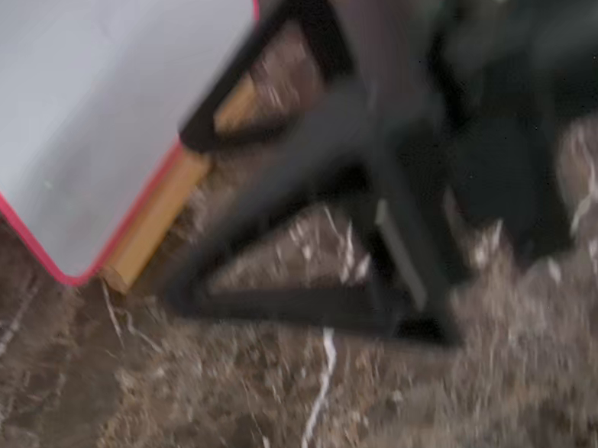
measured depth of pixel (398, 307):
14.1 centimeters
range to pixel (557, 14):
13.8 centimeters
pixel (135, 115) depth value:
33.8 centimeters
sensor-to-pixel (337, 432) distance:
37.3 centimeters
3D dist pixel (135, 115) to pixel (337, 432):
24.9 centimeters
